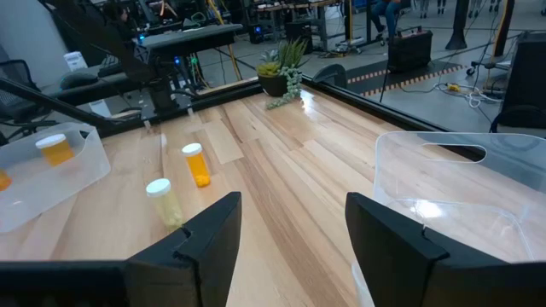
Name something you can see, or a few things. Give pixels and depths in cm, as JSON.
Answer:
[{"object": "orange bottle", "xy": [55, 149], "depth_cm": 47.7}]

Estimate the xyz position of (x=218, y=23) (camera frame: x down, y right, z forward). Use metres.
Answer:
(-0.650, -0.255, 1.339)

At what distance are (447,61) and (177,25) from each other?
3389mm

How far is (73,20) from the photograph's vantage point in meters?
0.48

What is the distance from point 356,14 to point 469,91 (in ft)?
9.65

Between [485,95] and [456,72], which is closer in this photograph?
[485,95]

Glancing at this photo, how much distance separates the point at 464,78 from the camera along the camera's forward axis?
2.84m

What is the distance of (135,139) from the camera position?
0.61 m

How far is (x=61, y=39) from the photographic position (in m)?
4.06

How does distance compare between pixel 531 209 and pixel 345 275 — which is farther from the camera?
pixel 531 209

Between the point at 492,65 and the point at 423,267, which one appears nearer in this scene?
the point at 423,267

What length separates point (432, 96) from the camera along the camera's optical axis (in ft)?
8.57

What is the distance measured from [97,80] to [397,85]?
114.59 inches

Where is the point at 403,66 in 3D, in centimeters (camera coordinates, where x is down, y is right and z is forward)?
(-109.1, 161.8, 330.6)

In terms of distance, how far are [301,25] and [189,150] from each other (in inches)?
201.01

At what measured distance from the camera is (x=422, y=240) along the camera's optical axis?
66 millimetres

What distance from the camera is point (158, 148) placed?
0.55 m

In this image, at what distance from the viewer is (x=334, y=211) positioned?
312mm
